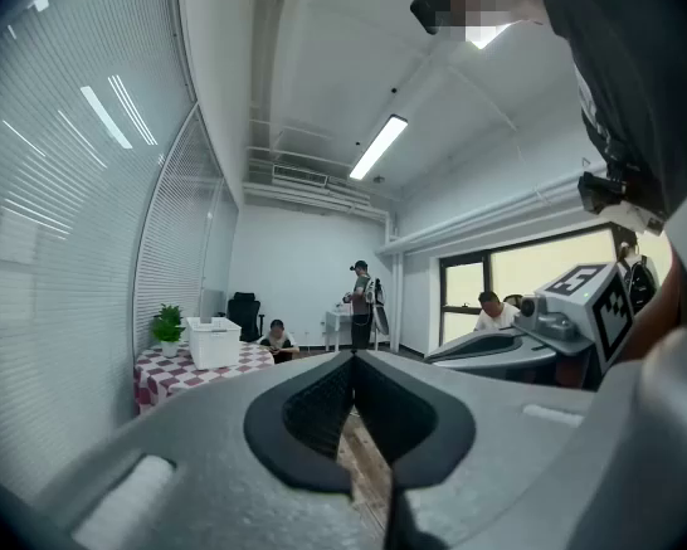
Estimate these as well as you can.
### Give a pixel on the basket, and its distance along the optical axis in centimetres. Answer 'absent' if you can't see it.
213,340, 86 centimetres

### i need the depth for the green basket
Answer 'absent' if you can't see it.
absent

